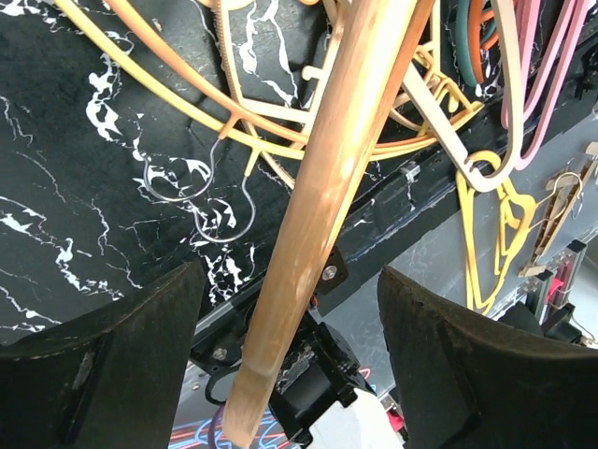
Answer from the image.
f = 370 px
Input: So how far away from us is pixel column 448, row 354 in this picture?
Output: ~3.1in
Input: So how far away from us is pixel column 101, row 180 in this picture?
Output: ~9.9in
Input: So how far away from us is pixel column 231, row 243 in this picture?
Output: ~13.3in
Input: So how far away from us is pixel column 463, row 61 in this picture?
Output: ~13.5in
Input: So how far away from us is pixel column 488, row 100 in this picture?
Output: ~16.4in
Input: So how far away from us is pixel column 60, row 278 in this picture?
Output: ~10.8in
